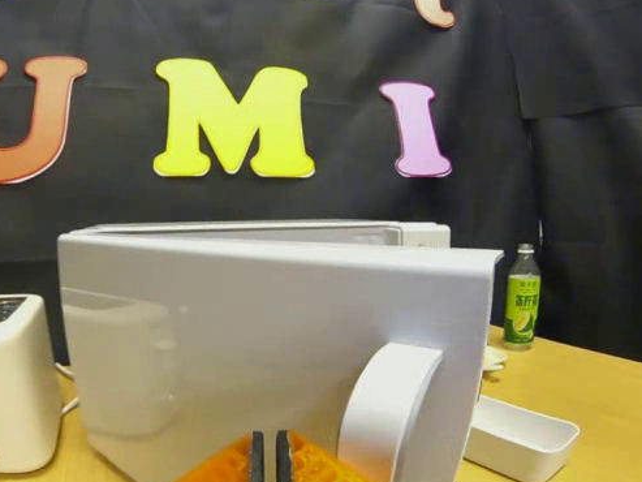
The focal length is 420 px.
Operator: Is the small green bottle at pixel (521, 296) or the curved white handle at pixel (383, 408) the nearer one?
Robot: the curved white handle
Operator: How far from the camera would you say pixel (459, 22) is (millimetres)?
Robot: 1130 millimetres
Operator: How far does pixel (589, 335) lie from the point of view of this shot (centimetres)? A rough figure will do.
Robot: 100 centimetres
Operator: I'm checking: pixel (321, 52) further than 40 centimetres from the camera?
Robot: yes
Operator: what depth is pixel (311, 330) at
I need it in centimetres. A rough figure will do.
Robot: 16 centimetres
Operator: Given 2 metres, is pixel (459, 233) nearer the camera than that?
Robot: yes
